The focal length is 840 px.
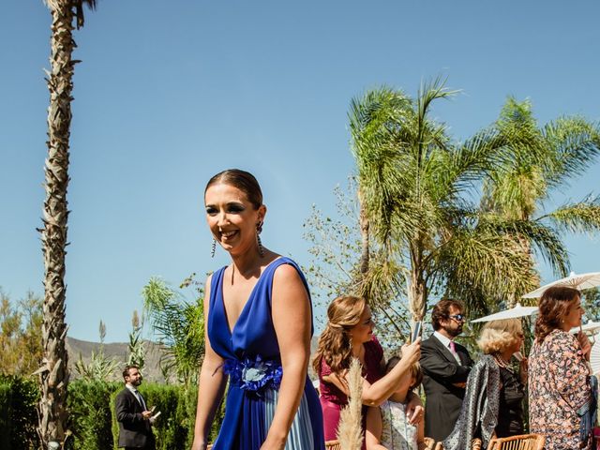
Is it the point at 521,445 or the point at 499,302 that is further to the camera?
the point at 499,302

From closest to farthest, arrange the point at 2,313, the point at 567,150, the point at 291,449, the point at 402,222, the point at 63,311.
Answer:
the point at 291,449 → the point at 63,311 → the point at 402,222 → the point at 567,150 → the point at 2,313

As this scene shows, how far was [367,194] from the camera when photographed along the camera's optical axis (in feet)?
54.6

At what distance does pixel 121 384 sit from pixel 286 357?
1458 centimetres

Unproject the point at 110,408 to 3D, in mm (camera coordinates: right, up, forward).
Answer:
(-3710, -3582, 16328)

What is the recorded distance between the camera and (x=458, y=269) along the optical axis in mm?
17156

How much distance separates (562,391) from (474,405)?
0.79m

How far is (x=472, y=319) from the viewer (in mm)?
19516

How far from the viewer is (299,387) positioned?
9.10ft

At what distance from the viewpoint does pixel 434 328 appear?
7281mm

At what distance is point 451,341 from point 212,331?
455cm

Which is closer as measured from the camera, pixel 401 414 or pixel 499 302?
pixel 401 414

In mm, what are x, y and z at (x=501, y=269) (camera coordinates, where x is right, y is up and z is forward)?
(4035, -894, 16766)

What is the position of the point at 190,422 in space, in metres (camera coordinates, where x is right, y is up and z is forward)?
(-2.20, -3.97, 16.83)

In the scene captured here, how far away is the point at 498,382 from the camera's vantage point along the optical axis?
654cm

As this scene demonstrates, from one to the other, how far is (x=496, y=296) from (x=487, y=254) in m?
1.25

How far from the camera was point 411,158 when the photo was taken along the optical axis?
17.2 meters

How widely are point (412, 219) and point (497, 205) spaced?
7.38 m

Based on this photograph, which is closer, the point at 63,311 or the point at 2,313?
the point at 63,311

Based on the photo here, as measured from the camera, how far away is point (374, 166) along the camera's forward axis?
16766mm

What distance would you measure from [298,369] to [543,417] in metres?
3.75

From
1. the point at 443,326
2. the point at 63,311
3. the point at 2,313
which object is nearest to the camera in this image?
the point at 443,326

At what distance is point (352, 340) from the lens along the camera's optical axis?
4.90 metres
